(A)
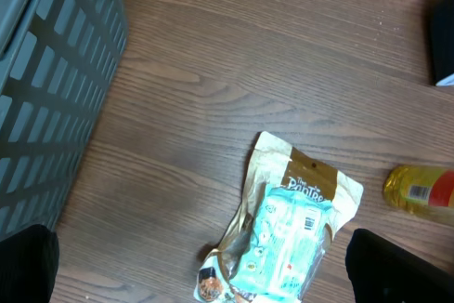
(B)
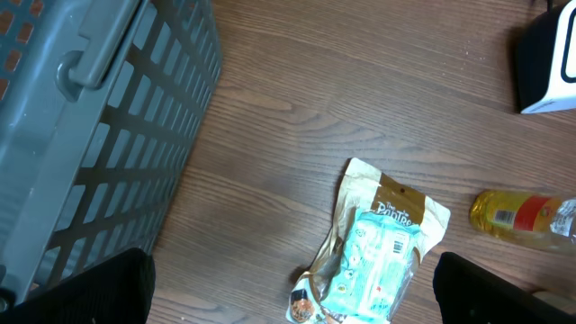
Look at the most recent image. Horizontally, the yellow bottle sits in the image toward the right.
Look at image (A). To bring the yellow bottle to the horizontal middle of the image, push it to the left.
